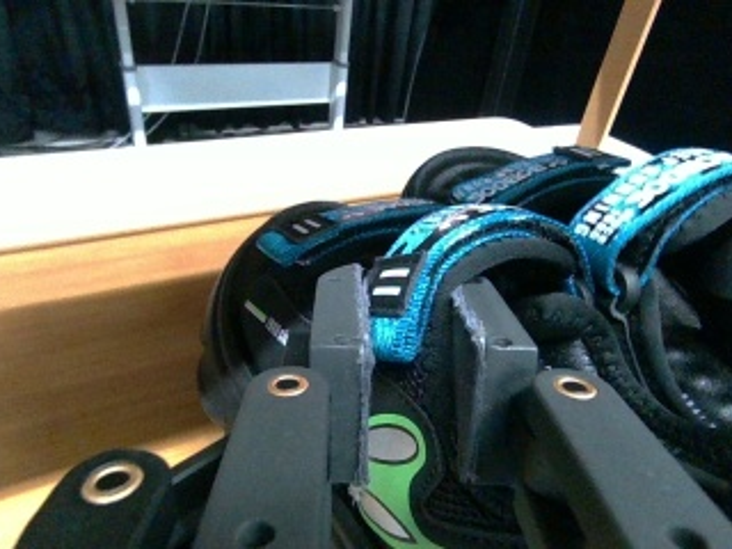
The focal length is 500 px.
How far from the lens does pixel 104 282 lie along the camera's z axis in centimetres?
22.9

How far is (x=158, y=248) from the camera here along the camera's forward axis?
0.256 meters

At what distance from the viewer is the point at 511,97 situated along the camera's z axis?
1.572m

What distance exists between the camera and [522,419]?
0.072 metres

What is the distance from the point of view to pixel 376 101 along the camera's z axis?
93.88 inches

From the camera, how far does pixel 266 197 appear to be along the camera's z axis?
1.023 feet

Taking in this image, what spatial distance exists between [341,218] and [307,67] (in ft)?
6.346

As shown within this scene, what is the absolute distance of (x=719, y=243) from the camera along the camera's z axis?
116 mm

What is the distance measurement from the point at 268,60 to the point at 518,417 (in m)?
2.218

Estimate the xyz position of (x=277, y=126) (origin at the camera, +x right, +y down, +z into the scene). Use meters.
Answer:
(-0.403, -0.673, 2.258)

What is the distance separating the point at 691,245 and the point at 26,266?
0.267 m

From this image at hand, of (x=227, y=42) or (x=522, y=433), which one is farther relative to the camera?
(x=227, y=42)

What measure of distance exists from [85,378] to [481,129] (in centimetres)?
44.5

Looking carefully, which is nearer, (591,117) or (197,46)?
(591,117)

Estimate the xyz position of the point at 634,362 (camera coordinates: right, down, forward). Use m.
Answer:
(0.055, 0.018, 0.102)

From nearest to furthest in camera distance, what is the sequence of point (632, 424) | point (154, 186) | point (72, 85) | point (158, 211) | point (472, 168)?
1. point (632, 424)
2. point (472, 168)
3. point (158, 211)
4. point (154, 186)
5. point (72, 85)

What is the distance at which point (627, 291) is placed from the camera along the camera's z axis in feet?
0.329

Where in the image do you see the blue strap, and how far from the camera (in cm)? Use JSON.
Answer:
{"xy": [410, 287], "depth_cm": 9.2}
